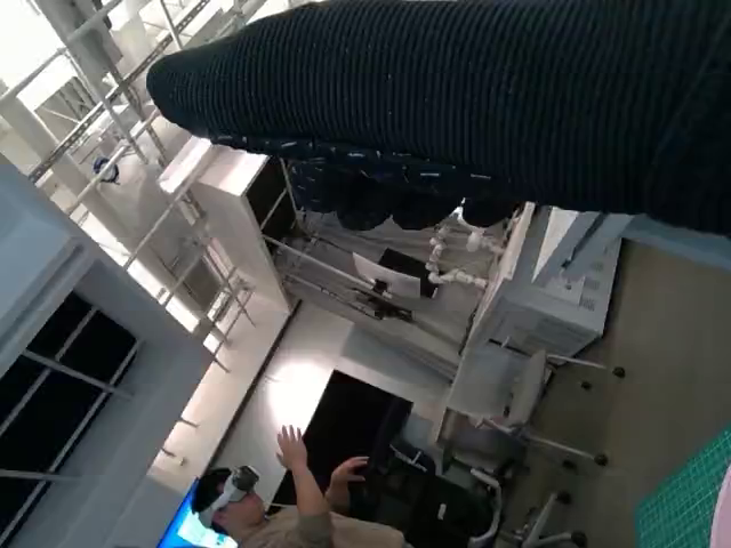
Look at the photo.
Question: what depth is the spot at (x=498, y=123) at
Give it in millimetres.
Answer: About 67mm

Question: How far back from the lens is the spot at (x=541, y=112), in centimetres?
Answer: About 6.5cm

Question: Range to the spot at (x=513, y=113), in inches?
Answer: About 2.6in

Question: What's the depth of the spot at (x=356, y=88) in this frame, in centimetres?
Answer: About 7.3cm

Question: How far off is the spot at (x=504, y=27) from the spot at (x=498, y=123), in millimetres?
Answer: About 13mm

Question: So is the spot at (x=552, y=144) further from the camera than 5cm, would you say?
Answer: Yes

